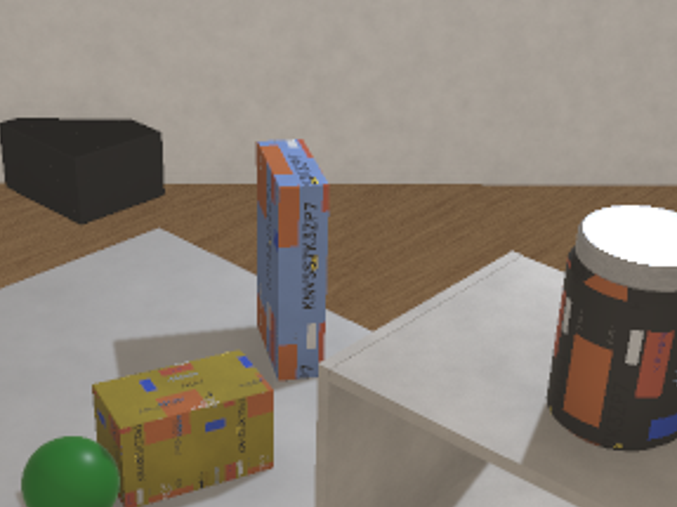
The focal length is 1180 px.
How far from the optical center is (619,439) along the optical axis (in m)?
0.623

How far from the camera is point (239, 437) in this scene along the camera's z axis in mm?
881

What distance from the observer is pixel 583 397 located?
24.56 inches

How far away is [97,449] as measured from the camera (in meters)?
0.828

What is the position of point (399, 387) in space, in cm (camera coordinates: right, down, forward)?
(3.6, 7.9, 68.3)

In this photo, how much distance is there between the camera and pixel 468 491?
87.6 cm

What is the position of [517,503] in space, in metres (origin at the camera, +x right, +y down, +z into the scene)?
(0.134, 0.188, 0.865)

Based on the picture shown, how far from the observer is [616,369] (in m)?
0.605

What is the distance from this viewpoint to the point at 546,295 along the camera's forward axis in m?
0.789

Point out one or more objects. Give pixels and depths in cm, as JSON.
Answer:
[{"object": "box", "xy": [185, 425], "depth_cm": 85.2}, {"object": "jar", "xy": [633, 326], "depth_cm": 59.2}]

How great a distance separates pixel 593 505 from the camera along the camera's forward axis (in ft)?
1.953
